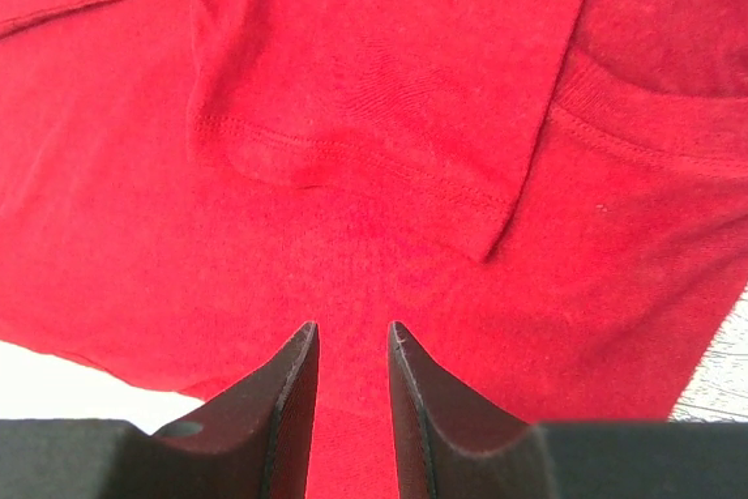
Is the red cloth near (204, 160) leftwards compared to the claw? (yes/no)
Yes
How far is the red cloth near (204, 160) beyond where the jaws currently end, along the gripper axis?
14.6 centimetres
